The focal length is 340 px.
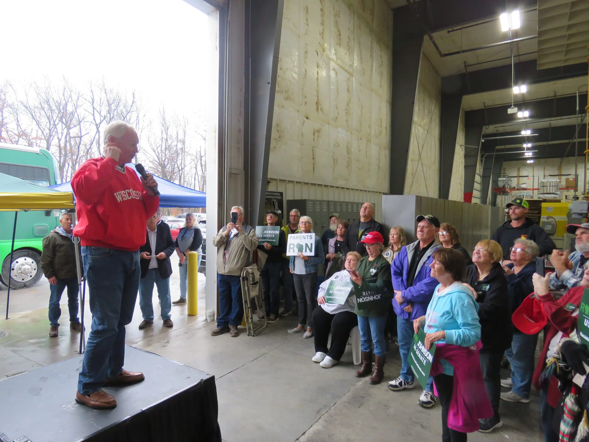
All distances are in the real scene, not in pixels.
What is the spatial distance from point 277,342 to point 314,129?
15.5 ft

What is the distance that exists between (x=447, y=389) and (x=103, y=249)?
222cm

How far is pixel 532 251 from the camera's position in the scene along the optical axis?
300 cm

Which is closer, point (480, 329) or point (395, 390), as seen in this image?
point (480, 329)

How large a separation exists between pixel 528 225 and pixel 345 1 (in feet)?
22.4

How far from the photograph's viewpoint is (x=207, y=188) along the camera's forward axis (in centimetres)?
547

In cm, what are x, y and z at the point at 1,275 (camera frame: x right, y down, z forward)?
(-643, 119, 737)

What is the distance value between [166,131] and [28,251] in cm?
1156

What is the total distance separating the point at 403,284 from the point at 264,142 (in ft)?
11.2

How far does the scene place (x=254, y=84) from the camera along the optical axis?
5.68 meters

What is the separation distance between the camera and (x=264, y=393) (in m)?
3.24

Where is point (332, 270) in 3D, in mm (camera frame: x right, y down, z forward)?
(560, 723, 4938)

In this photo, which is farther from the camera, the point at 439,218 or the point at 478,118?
the point at 478,118

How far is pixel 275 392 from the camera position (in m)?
3.26

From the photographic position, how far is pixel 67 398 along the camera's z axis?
2.04 metres

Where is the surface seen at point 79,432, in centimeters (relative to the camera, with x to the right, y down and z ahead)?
(-109, 107, 170)

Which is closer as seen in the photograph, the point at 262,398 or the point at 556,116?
the point at 262,398

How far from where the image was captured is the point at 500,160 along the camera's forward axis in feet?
90.3

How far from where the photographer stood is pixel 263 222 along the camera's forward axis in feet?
19.1

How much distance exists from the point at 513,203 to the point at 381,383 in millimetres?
2951

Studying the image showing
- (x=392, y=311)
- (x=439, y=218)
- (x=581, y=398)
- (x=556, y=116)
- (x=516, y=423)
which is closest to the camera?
(x=581, y=398)

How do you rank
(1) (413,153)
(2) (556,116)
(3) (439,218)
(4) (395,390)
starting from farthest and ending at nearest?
(2) (556,116)
(1) (413,153)
(3) (439,218)
(4) (395,390)

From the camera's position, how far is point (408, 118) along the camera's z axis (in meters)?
10.6
